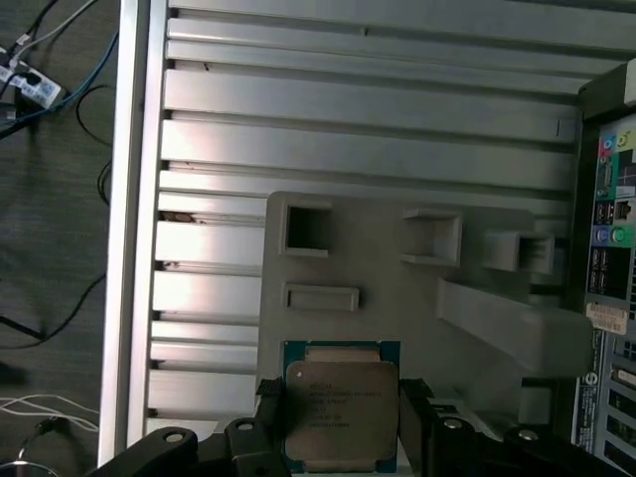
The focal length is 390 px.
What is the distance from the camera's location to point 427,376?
1.038 feet

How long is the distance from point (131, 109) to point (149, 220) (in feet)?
0.284

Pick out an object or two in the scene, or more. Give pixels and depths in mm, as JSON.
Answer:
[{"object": "cpu", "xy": [340, 405], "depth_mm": 144}, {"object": "shallow rectangular pocket", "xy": [320, 296], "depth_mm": 298}, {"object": "grey tray", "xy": [397, 258], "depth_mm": 311}]

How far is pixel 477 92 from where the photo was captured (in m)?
0.317

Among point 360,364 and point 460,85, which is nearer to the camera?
point 360,364

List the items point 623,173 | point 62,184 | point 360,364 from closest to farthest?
1. point 360,364
2. point 623,173
3. point 62,184

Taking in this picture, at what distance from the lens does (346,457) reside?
14.4 cm

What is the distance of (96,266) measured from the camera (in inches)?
43.27

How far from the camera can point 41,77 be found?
3.463 ft

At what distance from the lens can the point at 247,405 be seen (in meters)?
0.316

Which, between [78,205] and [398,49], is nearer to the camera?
[398,49]

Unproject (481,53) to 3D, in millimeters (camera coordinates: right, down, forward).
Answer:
(133, -154, 316)

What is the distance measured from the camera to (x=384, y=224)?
0.310m

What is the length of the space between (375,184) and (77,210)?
41.76 inches

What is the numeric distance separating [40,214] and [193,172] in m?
1.036

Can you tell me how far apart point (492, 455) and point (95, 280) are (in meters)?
1.204

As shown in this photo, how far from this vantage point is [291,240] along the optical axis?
30.6cm

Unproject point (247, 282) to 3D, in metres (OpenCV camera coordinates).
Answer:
(-0.055, 0.031, 0.312)
